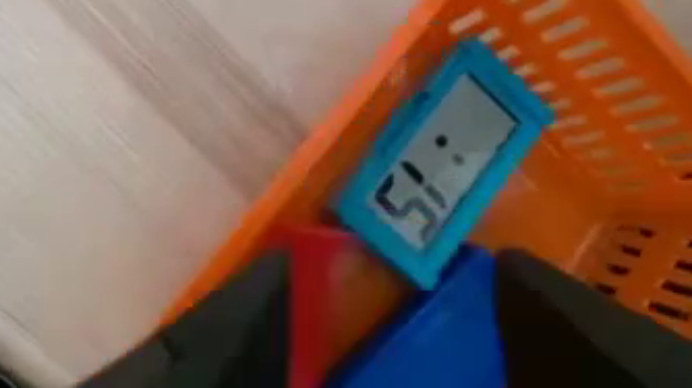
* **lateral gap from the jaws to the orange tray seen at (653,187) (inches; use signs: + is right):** 3.1
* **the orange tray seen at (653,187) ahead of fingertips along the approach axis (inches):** 3.2
